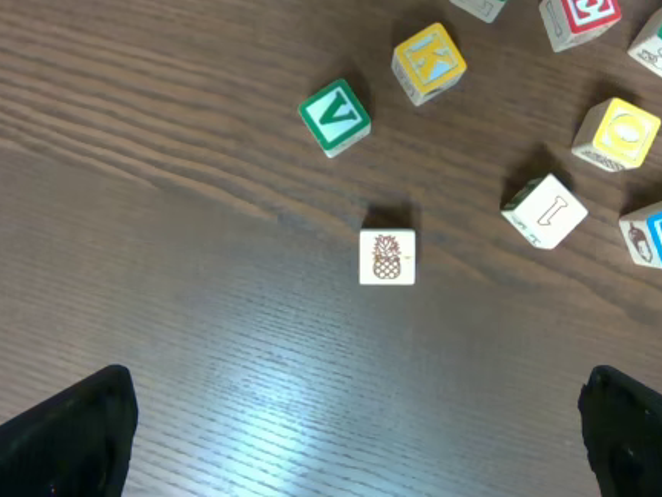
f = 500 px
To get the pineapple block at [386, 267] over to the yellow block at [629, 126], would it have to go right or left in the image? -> right
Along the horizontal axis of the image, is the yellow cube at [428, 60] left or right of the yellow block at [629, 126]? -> left
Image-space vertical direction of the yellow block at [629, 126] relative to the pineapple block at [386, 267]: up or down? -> up
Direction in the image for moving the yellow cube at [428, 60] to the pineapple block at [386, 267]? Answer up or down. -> down
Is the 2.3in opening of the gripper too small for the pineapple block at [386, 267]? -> no
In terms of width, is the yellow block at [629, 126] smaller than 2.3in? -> yes
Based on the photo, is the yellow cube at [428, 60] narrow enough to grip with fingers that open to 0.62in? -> no
